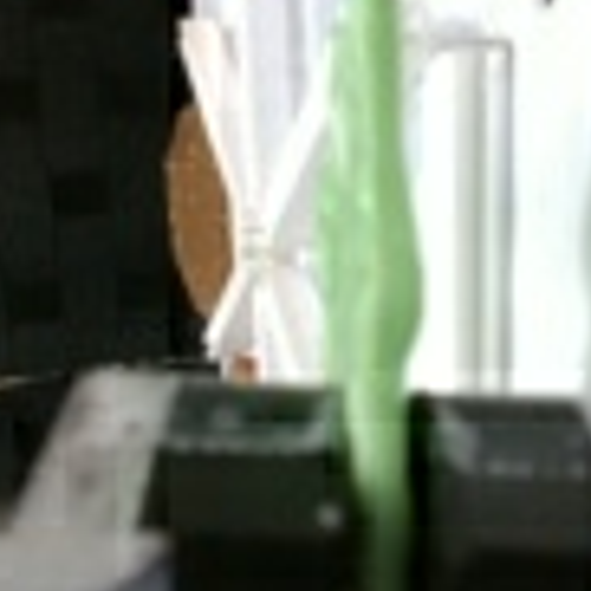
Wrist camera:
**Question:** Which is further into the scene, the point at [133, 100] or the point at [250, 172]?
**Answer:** The point at [133, 100].

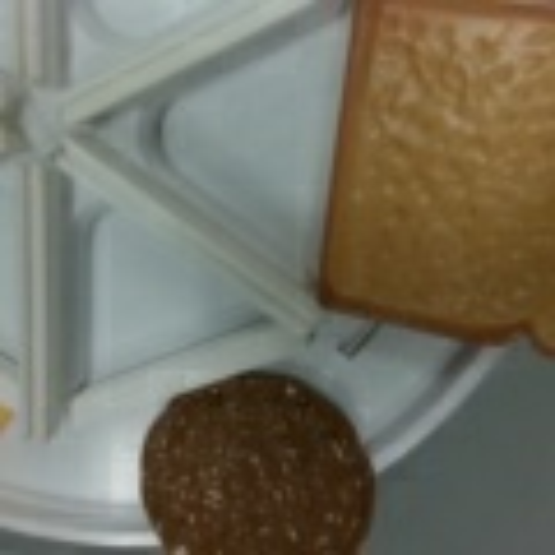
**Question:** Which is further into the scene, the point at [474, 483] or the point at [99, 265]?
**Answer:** The point at [474, 483].

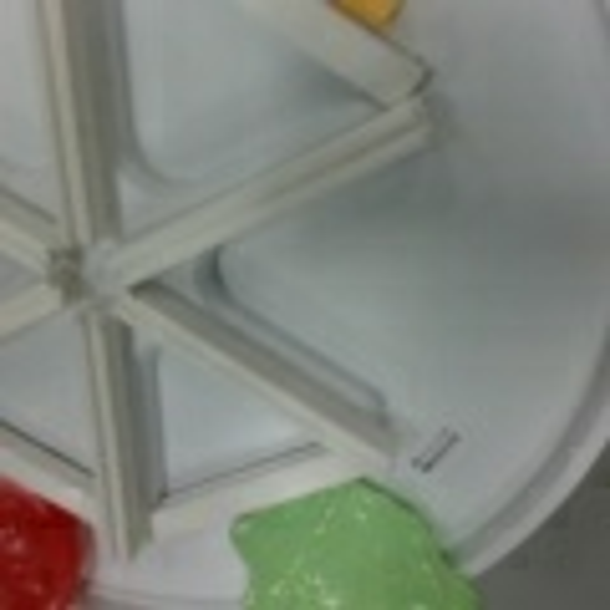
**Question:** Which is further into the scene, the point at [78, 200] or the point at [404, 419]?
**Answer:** The point at [404, 419].

